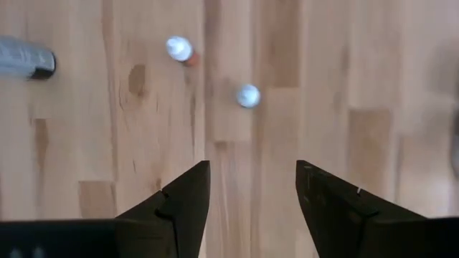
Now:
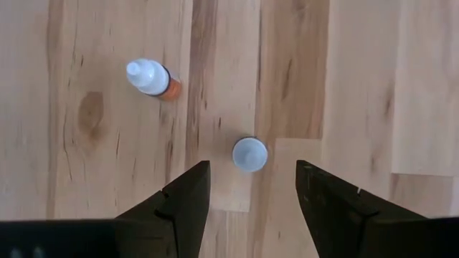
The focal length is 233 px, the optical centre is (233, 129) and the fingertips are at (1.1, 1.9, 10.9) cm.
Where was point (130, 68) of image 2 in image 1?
[169, 41]
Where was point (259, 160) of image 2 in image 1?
[256, 98]
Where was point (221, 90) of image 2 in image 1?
[227, 57]
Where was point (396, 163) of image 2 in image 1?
[352, 99]
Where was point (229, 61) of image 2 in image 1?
[232, 36]
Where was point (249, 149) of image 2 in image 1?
[247, 89]
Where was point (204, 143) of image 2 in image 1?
[217, 95]
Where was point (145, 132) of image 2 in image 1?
[176, 90]
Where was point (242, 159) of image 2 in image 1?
[243, 96]
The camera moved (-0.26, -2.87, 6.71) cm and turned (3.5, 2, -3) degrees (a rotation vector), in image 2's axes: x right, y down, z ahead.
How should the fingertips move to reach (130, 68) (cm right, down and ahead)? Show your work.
In image 1: (169, 41)
Lens distortion: small
Without the rotation = (169, 41) rotated by (-3.5, -2, 3) degrees = (166, 53)
Shift in x = 166 − 130 = 36 px
Pixels from centre = 166 − 233 = -67 px
Depth = (focal length × move right − pixels from centre × move ahead) / shift = (233 × (-0.26) − (-67) × 6.71) / 36 = (-60.58 − (-449.57)) / 36 = 388.99 / 36 = 10.8 cm
Right of the camera = (x − centre x) × depth / focal length = (130 − 233) × 10.8 / 233 = -4.8 cm
Down from the camera = (y − centre y) × depth / focal length = (68 − 129) × 10.8 / 233 = -2.8 cm
From the fingertips = (right, down, depth) − fingertips = (-4.8, -2.8, 10.8) − (1.1, 1.9, 10.9) = (-5.9, -4.7, -0.1) cm
Between the fingers? no
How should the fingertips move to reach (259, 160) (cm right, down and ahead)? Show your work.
In image 1: (256, 98)
Lens distortion: small
Without the rotation = (256, 98) rotated by (-3.5, -2, 3) degrees = (249, 113)
Shift in y = 113 − 160 = -47 px
Pixels from centre = 113 − 129 = -16 px
Depth = (focal length × move down − pixels from centre × move ahead) / shift = (233 × (-2.87) − (-16) × 6.71) / (-47) = (-668.71 − (-107.36)) / (-47) = -561.35 / (-47) = 11.9 cm
Right of the camera = (x − centre x) × depth / focal length = (259 − 233) × 11.9 / 233 = 1.3 cm
Down from the camera = (y − centre y) × depth / focal length = (160 − 129) × 11.9 / 233 = 1.6 cm
From the fingertips = (right, down, depth) − fingertips = (1.3, 1.6, 11.9) − (1.1, 1.9, 10.9) = (0.2, -0.3, 1.0) cm
Between the fingers? maybe
